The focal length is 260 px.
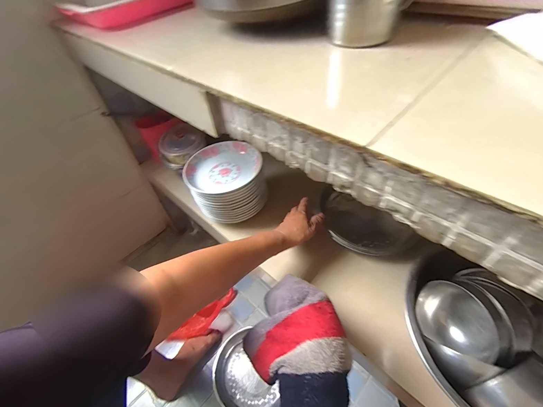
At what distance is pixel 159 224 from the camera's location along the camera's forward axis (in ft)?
3.75

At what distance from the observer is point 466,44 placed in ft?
0.93

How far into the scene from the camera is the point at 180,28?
50.4cm

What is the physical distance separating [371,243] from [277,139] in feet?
1.26

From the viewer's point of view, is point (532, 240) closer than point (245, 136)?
Yes

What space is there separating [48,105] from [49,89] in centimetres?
10.3

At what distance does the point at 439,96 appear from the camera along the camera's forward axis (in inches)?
8.77

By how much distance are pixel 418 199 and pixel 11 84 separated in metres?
1.05

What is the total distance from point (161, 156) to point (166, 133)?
7.6 centimetres

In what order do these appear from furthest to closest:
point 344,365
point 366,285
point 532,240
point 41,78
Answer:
1. point 41,78
2. point 366,285
3. point 344,365
4. point 532,240

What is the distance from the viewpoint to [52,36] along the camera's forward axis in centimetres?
57.7

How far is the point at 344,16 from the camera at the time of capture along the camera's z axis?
0.999ft

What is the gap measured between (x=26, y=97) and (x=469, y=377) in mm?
1220

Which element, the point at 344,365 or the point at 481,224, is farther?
the point at 344,365

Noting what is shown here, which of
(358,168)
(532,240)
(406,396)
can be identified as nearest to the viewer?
(532,240)

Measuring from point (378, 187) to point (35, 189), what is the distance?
3.778 feet

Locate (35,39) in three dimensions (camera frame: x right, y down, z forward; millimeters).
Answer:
(-506, -353, 551)

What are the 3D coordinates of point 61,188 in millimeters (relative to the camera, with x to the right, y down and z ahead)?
(-766, -56, 933)

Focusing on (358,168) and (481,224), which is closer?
(481,224)

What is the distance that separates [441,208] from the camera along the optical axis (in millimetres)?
185

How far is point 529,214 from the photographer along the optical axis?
0.457 ft

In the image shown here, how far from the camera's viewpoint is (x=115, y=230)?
1.07 m

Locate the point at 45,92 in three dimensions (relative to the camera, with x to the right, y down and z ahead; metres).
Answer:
(-0.695, -0.342, 0.790)
